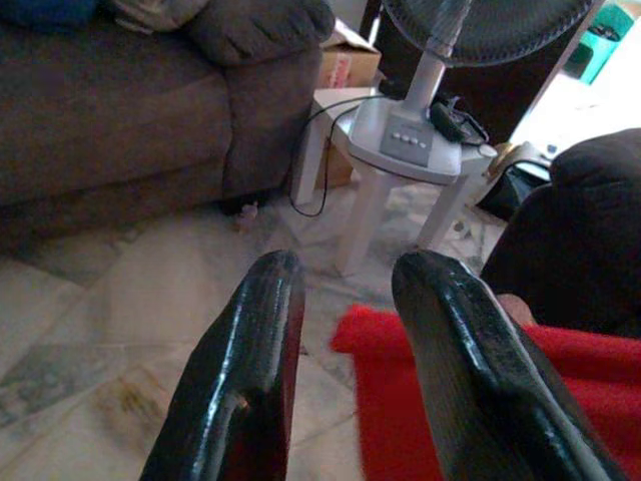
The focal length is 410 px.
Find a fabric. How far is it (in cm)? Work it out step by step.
Pixel: (238, 32)
Endpoints: (186, 33), (331, 33)
Apparent span = 331 − 186 = 145 px
True span ≈ 27.8 cm
Distance from the camera = focal length × true span / apparent span = 410 × 27.8 / 145 = 78.6 cm
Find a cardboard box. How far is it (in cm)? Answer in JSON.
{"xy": [351, 60], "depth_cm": 99.7}
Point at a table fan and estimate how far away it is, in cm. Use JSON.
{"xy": [395, 137], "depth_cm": 78.0}
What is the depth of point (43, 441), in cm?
63.8
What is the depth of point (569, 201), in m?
0.567
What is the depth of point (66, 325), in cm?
77.8
